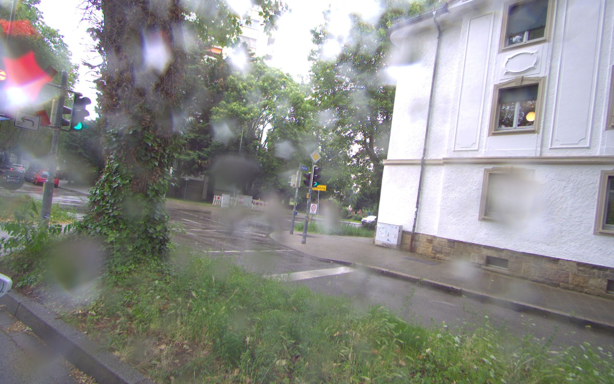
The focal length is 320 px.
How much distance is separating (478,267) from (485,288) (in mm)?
3313

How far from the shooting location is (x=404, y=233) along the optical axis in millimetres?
13809

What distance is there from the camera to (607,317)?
22.2 ft

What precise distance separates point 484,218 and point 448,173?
2.12m

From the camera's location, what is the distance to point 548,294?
27.5 ft

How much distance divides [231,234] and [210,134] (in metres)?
23.7

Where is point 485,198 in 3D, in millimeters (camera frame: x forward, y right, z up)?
(11379, 6374, 74)

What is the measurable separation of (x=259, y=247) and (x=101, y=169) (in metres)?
41.3

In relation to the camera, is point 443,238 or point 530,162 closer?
point 530,162

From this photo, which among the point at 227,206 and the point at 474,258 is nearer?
the point at 474,258

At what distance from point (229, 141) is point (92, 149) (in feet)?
61.1

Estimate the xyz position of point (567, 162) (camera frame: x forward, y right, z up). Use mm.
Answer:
(9739, 7984, 1121)

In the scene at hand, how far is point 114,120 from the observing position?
3088cm

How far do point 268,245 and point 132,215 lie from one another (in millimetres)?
7267

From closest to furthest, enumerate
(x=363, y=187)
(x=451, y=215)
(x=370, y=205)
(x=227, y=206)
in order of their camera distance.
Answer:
(x=451, y=215), (x=363, y=187), (x=227, y=206), (x=370, y=205)

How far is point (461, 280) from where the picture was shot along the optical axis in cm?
870

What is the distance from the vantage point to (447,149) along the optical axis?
41.3 feet

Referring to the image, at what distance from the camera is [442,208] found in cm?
1249

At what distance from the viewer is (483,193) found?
11427 millimetres

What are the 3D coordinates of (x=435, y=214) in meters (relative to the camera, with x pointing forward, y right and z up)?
(12.95, 5.20, -0.55)

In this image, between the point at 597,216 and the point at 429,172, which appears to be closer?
the point at 597,216

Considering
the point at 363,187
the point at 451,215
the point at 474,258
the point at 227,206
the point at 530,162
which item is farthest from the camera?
the point at 227,206

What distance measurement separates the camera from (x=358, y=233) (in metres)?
19.5
